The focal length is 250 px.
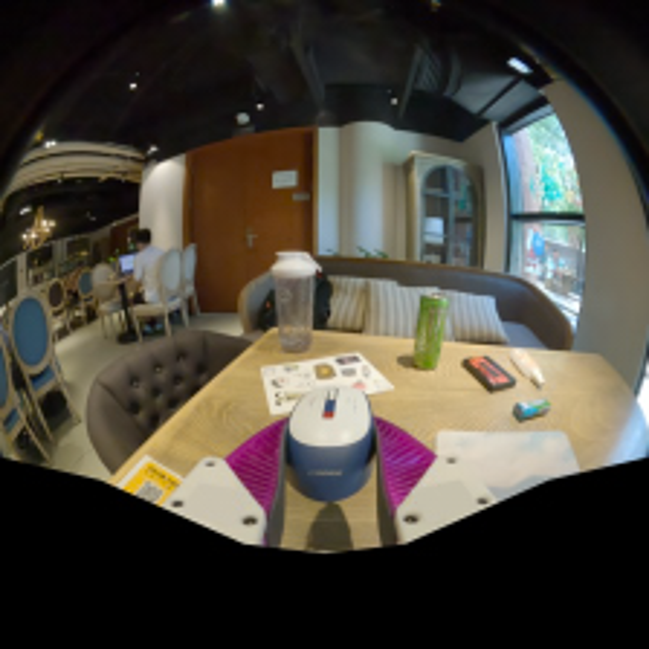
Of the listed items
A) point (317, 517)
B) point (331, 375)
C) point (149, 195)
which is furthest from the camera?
point (149, 195)

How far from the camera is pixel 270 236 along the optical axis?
3164 mm

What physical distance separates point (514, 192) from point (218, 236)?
3710mm

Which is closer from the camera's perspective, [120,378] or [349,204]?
[120,378]

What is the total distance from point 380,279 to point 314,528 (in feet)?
4.963

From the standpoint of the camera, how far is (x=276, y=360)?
539mm

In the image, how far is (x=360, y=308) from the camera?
135.0cm

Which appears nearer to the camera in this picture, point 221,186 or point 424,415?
point 424,415

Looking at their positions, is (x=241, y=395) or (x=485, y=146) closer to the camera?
(x=241, y=395)

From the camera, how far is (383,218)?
9.103 ft

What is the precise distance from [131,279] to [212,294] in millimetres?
1420

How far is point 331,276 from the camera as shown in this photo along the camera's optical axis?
165.6 centimetres

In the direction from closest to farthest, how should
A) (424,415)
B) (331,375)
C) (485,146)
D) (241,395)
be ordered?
(424,415) → (241,395) → (331,375) → (485,146)

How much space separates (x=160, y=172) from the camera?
277.6 cm

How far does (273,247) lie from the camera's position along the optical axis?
3.210 metres

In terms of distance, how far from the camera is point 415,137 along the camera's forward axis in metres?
2.422

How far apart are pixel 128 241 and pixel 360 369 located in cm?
654.3

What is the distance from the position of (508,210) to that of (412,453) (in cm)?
272.8

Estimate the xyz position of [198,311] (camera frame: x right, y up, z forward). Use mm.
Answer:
(-1900, 188, 3479)

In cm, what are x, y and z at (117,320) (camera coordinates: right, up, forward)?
(-334.9, 6.1, 303.7)

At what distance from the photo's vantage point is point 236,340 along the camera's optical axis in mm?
822

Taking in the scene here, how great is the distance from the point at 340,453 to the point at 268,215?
134.13 inches

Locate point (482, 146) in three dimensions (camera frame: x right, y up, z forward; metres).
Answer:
(1.830, 2.065, 1.912)
